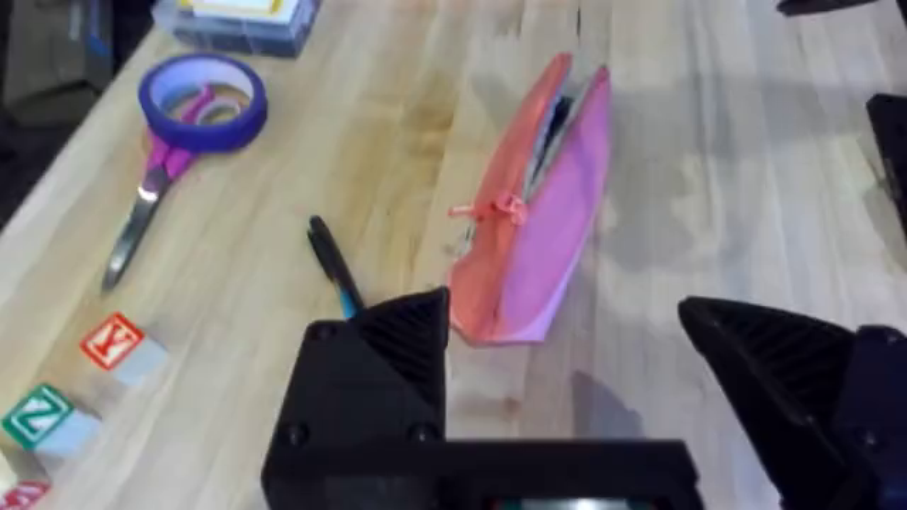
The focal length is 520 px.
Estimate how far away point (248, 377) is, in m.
0.344
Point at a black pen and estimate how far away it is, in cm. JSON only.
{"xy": [326, 248], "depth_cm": 38.5}
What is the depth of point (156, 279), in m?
0.377
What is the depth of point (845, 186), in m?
0.442
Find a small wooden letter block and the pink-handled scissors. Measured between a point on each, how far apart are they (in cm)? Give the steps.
Small wooden letter block: at (128, 354), depth ≈ 31.9 cm
Pink-handled scissors: at (167, 157), depth ≈ 42.0 cm
Offset in the image plane ≈ 14.5 cm
Depth offset = 42.0 - 31.9 = 10.1 cm
Total distance = √(offset in the image plane² + depth offset²) = √(14.5² + 10.1²) = 17.7 cm
